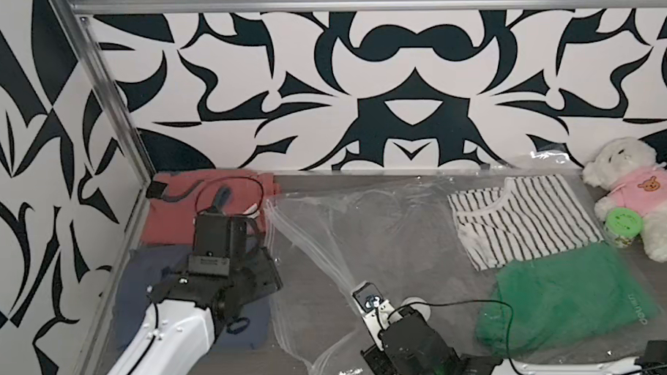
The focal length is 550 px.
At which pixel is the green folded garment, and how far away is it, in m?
(589, 294), 1.007 m
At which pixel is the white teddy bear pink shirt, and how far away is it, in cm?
(634, 178), 111.7 cm
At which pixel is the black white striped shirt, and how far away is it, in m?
(519, 219), 1.128 m
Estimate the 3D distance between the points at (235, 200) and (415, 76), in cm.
44.3
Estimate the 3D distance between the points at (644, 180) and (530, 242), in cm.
26.1
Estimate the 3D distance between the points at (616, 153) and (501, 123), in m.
0.24
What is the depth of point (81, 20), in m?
0.95
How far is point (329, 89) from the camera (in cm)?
110.1
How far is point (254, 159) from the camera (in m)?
1.24
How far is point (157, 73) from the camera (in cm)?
106.5
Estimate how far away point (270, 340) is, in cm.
95.9
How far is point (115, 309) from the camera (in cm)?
96.2
